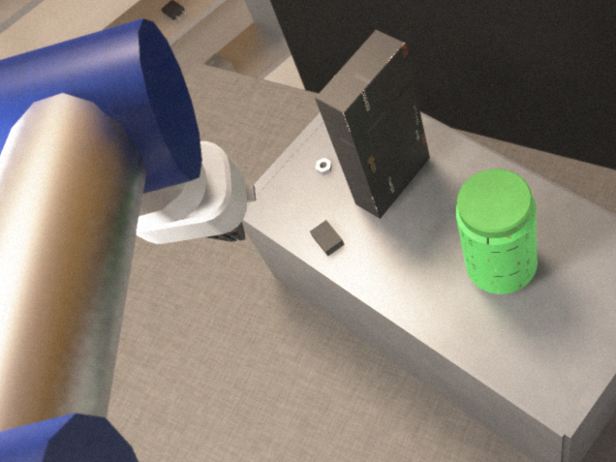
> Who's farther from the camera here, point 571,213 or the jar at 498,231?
Point 571,213.
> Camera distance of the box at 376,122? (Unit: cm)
81.9 centimeters.
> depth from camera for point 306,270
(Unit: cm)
95.7 centimeters.
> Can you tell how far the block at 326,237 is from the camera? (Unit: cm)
92.1 centimeters.
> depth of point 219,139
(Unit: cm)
126.9 centimeters.
